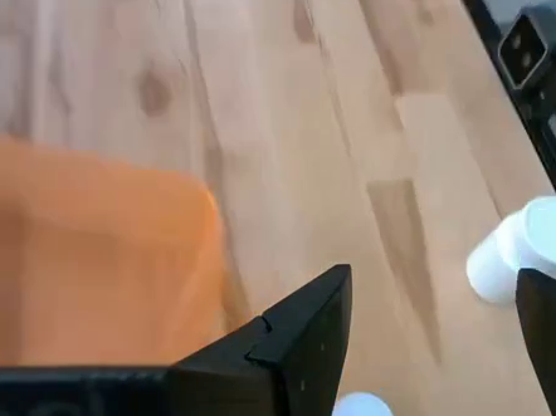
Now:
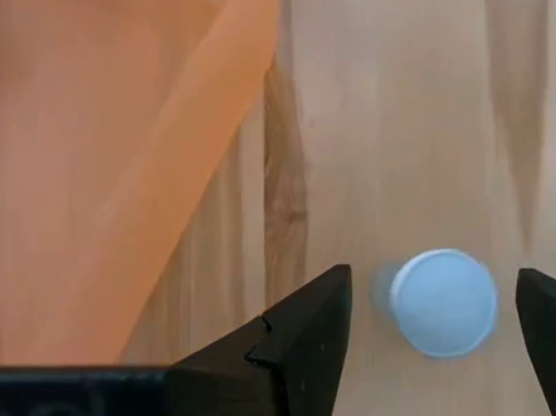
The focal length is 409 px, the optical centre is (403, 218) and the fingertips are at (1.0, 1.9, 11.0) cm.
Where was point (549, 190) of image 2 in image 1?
[445, 314]
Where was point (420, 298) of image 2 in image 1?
out of view
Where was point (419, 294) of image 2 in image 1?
out of view
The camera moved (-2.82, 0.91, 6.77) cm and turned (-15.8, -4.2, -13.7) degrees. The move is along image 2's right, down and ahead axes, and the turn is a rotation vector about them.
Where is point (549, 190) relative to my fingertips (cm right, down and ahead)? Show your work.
Same point in image 1: (445, 314)
Lens distortion: small
Corrected for the turn = (445, 314) rotated by (15.8, 4.2, 13.7) degrees = (464, 211)
Disparity in x = 464 - 549 = -85 px
Pixels from centre = 464 - 403 = 61 px
Depth = (focal length * move right - pixels from centre * move ahead) / disparity = (409 * (-2.82) - 61 * 6.77) / (-85) = (-1153.38 - 412.97) / (-85) = -1566.35 / (-85) = 18.4 cm
Right of the camera = (x - centre x) * depth / focal length = (549 - 403) * 18.4 / 409 = 6.6 cm
Down from the camera = (y - centre y) * depth / focal length = (190 - 218) * 18.4 / 409 = -1.3 cm
Offset = (right, down, depth) - fingertips = (6.6, -1.3, 18.4) - (1.0, 1.9, 11.0) = (5.6, -3.2, 7.4) cm
Between the fingers? no
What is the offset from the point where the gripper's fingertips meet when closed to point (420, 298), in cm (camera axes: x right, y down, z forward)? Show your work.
Same point in image 1: out of view, so can't triangulate
Depth by eye ≈ 10.3 cm
Right of the camera = (x - centre x) * depth / focal length = (420 - 403) * 10.3 / 409 = 0.4 cm
Down from the camera = (y - centre y) * depth / focal length = (298 - 218) * 10.3 / 409 = 2.0 cm
Offset = (right, down, depth) - fingertips = (0.4, 2.0, 10.3) - (1.0, 1.9, 11.0) = (-0.6, 0.1, -0.7) cm
Between the fingers? yes
